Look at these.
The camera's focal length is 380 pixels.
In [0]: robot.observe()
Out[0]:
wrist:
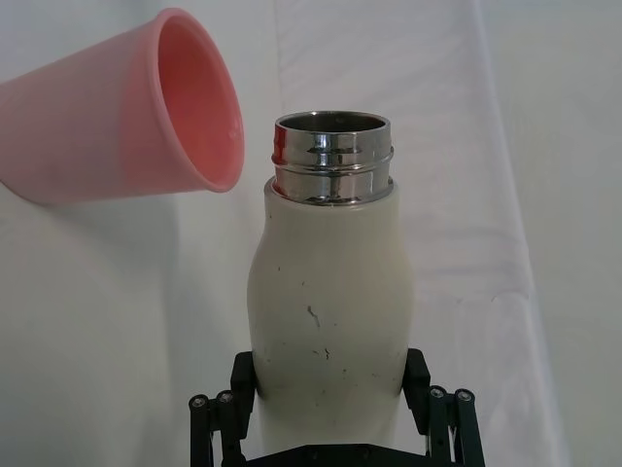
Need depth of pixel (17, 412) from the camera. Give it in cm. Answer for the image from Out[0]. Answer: 14.1 cm
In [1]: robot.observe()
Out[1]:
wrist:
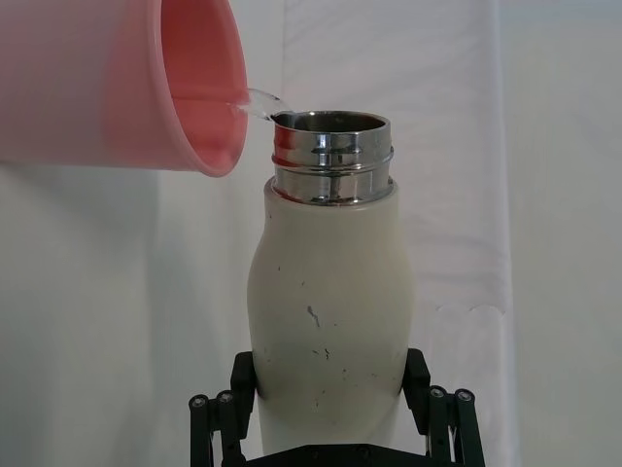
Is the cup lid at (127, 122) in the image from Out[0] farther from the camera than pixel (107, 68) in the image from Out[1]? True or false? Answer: true
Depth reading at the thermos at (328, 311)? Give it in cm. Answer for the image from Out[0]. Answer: 12.5 cm
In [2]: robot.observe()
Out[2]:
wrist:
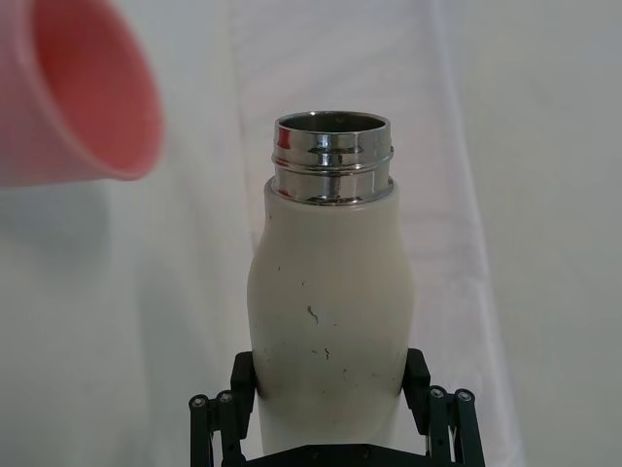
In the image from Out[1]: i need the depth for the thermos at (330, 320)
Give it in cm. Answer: 12.6 cm
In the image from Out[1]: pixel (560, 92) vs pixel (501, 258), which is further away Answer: pixel (560, 92)
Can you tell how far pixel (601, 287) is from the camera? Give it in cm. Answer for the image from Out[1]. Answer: 54.1 cm
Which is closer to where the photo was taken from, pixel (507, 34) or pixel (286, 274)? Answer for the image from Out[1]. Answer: pixel (286, 274)
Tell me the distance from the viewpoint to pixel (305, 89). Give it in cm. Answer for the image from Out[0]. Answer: 57.2 cm
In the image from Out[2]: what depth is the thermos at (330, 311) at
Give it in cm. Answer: 12.5 cm
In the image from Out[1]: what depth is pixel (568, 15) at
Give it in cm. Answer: 58.0 cm
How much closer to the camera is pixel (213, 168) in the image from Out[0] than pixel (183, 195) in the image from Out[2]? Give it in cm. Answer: 18.4 cm
